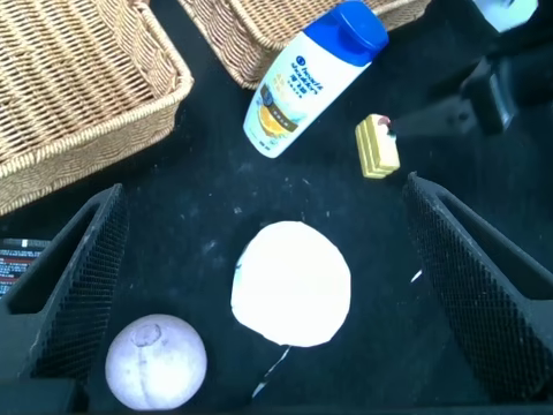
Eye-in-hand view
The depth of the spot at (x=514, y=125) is 613 mm.
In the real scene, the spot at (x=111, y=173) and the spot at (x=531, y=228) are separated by 540 mm, point to point.
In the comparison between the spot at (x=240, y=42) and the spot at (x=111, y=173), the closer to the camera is the spot at (x=111, y=173).
